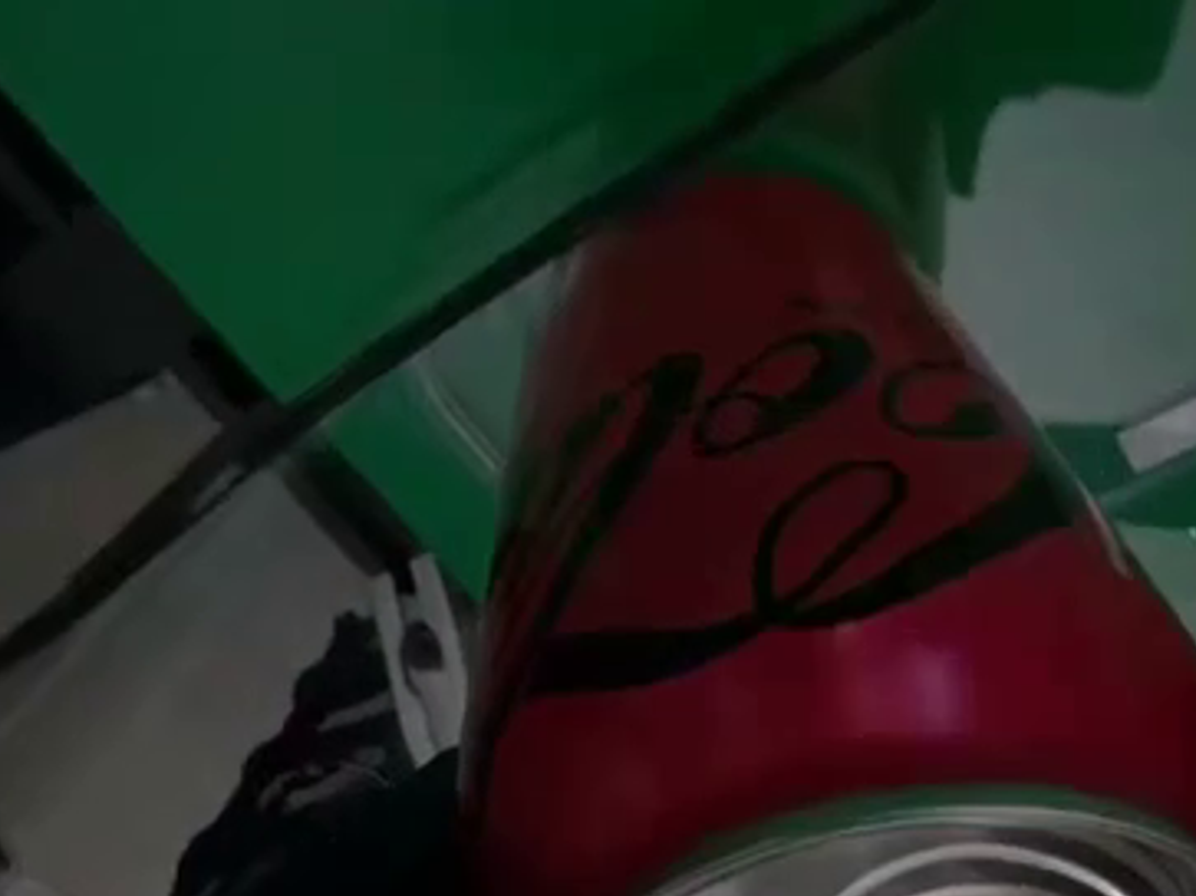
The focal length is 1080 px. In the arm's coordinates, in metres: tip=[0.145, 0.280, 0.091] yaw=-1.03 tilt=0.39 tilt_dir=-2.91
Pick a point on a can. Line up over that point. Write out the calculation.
Can: at (854, 772)
Going straight down, the gripper lands at: (819, 778)
Offset right in the image ≈ 0.002 m
Offset up in the image ≈ 0.033 m
Image right, in the arm's axes = (cos(yaw), sin(yaw)) = (cos(-1.03), sin(-1.03)) = (0.515, -0.857)
Image up, in the arm's axes = (-sin(yaw), cos(yaw)) = (0.857, 0.515)
Move = offset right · image right + offset up · image up = 0.002 · (0.515, -0.857) + 0.033 · (0.857, 0.515) = (0.029, 0.015) m
New position = tip + move = (0.145, 0.280) + (0.029, 0.015) = (0.174, 0.295) m
Distance to move = √(0.029² + 0.015²) = 0.033 m
Already lined up (within 0.02 m)? 0.033 ≥ 0.02, so no
